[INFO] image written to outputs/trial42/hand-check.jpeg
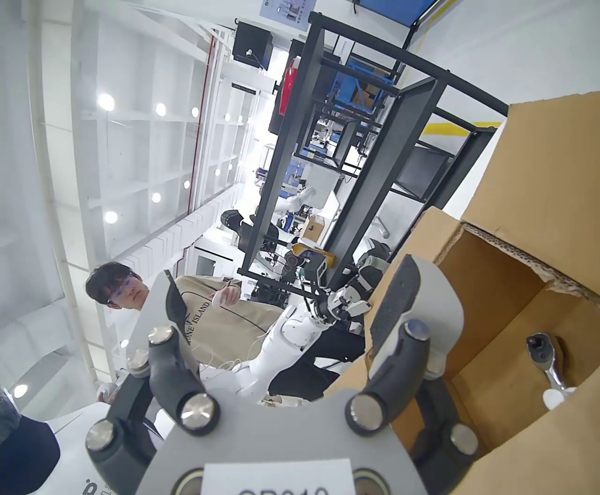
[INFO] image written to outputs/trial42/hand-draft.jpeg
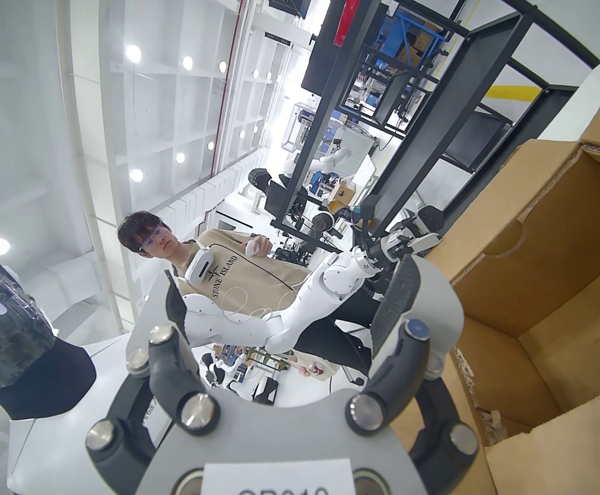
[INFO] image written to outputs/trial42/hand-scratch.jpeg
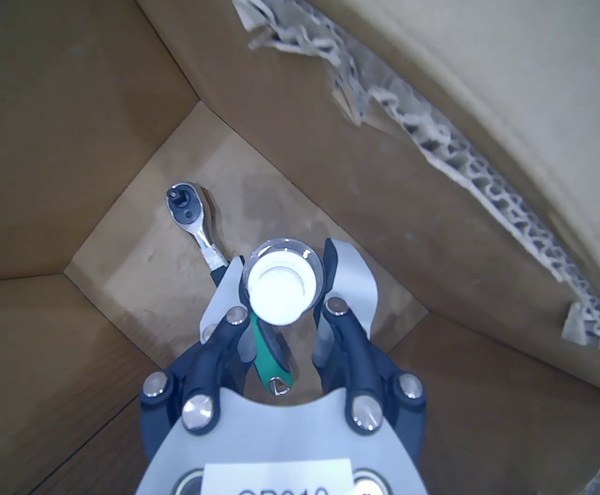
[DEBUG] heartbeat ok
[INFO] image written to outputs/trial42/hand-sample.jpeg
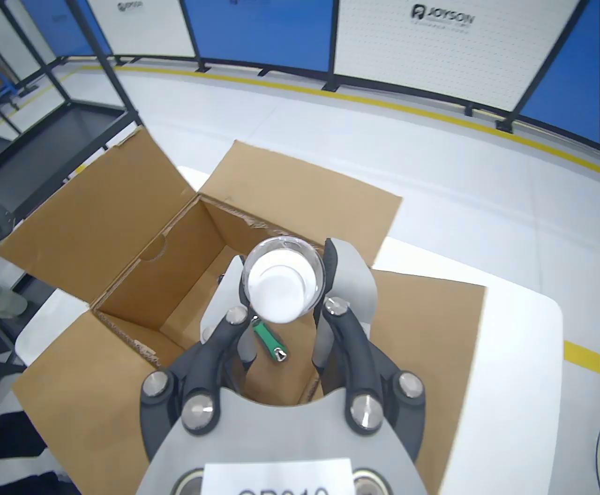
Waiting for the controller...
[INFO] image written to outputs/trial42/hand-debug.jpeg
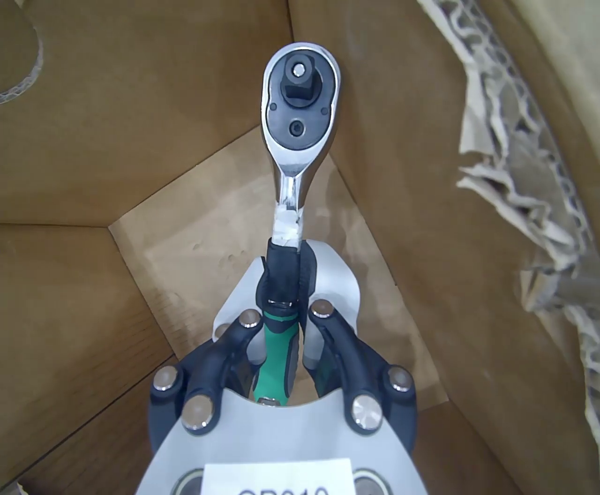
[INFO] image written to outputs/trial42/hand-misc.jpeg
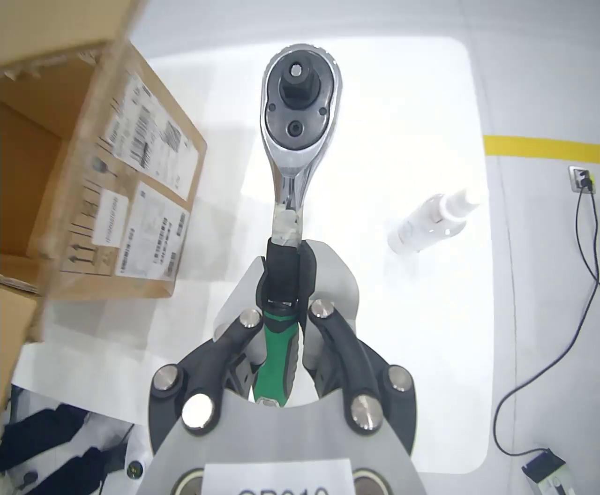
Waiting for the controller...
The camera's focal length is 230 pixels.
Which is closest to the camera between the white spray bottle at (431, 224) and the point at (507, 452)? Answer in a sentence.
The white spray bottle at (431, 224) is closest.

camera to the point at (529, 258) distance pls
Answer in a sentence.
The depth is 824 millimeters.

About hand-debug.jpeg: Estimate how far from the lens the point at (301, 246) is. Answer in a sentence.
The camera is 117 millimeters from the point at (301, 246).

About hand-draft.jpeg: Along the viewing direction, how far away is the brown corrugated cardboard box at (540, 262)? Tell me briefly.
254 millimeters.

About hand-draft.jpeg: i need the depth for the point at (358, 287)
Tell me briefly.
Roughly 560 millimeters from the viewpoint.

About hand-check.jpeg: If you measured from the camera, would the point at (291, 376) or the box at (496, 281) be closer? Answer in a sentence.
That would be the box at (496, 281).

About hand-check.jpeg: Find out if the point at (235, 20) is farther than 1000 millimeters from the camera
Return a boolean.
true

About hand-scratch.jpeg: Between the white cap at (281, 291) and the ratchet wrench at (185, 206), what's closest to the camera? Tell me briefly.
Should be the white cap.

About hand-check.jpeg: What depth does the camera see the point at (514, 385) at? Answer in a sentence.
The point at (514, 385) sits about 266 millimeters away.

